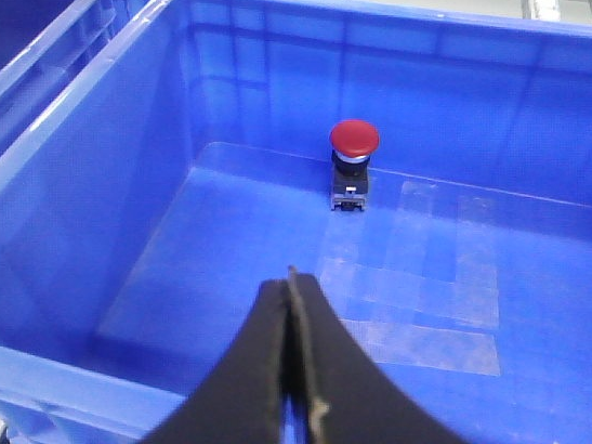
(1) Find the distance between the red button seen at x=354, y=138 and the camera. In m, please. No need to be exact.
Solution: 0.42 metres from the camera.
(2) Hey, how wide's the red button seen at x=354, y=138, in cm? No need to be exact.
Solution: Somewhere near 4 centimetres.
